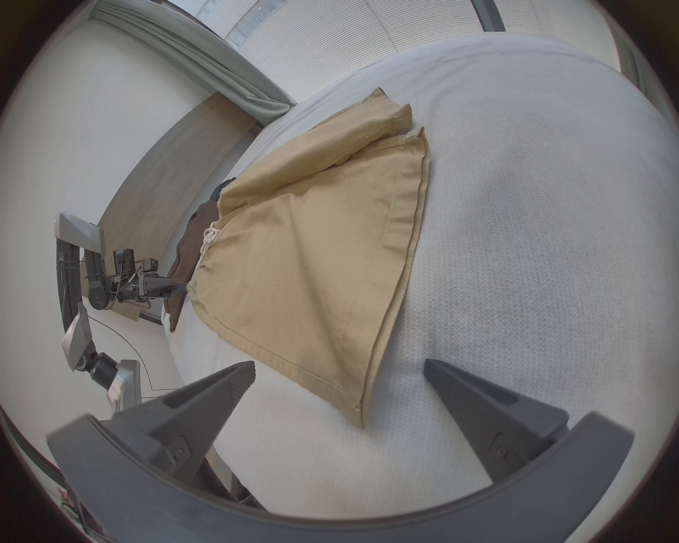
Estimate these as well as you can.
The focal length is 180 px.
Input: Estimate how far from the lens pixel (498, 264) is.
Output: 7.7 cm
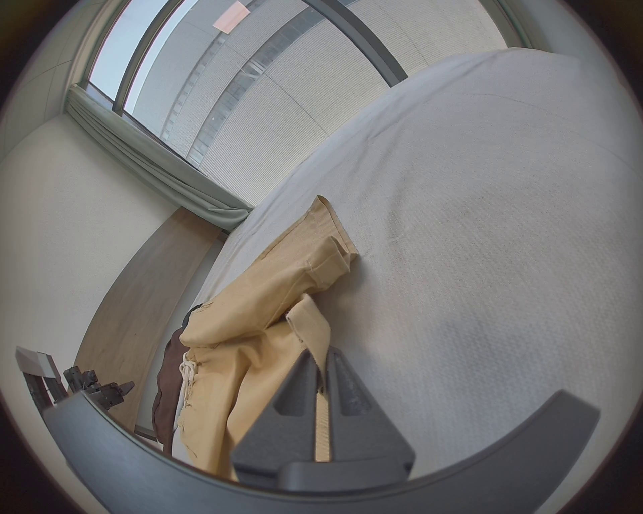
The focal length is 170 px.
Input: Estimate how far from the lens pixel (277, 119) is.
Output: 89.3 cm
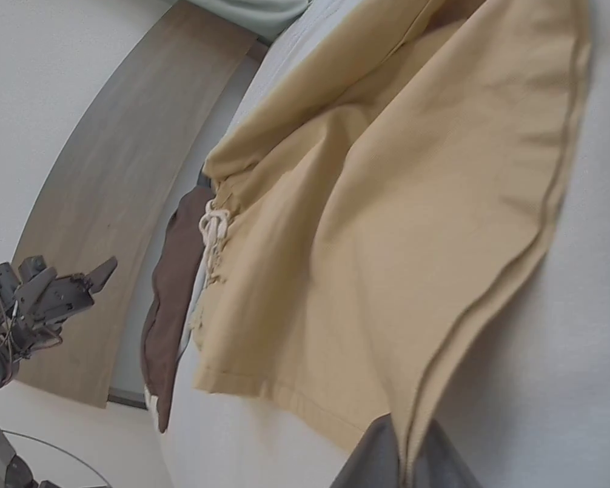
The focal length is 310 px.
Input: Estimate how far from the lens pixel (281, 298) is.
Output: 17.9 cm
